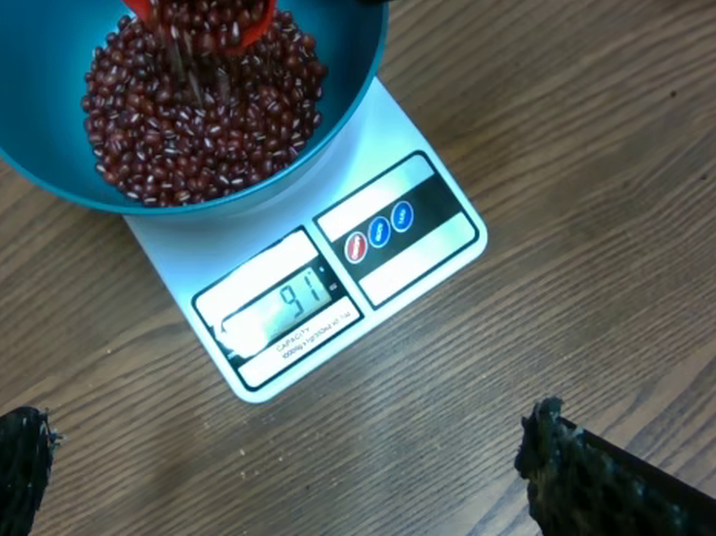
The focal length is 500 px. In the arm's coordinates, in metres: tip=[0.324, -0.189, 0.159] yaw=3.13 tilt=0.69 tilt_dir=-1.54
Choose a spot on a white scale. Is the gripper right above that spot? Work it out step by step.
White scale: pixel (289, 274)
Where the gripper would land: (304, 401)
Gap right in the picture ≈ -0.008 m
Gap up in the picture ≈ 0.062 m
Picture right, in the arm's axes = (cos(yaw), sin(yaw)) = (cos(3.13), sin(3.13)) = (-1.000, 0.012)
Picture up, in the arm's axes = (-sin(yaw), cos(yaw)) = (-0.012, -1.000)
Move = gap right × picture right + gap up × picture up = -0.008 × (-1.000, 0.012) + 0.062 × (-0.012, -1.000) = (0.007, -0.062) m
Target = tip + move = (0.324, -0.189) + (0.007, -0.062) = (0.331, -0.251) m
Length of the move = √(0.007² + (-0.062)²) = 0.062 m
Lined up (within 0.02 m)? 0.062 ≥ 0.02, so no
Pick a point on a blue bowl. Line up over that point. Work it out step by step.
Blue bowl: pixel (31, 28)
Where the gripper would land: (304, 401)
Gap right in the picture ≈ -0.121 m
Gap up in the picture ≈ 0.162 m
Picture right, in the arm's axes = (cos(yaw), sin(yaw)) = (cos(3.13), sin(3.13)) = (-1.000, 0.012)
Picture up, in the arm's axes = (-sin(yaw), cos(yaw)) = (-0.012, -1.000)
Move = gap right × picture right + gap up × picture up = -0.121 × (-1.000, 0.012) + 0.162 × (-0.012, -1.000) = (0.119, -0.163) m
Target = tip + move = (0.324, -0.189) + (0.119, -0.163) = (0.443, -0.352) m
Length of the move = √(0.119² + (-0.163)²) = 0.202 m
Lined up before moving (within 0.02 m)? 0.202 ≥ 0.02, so no
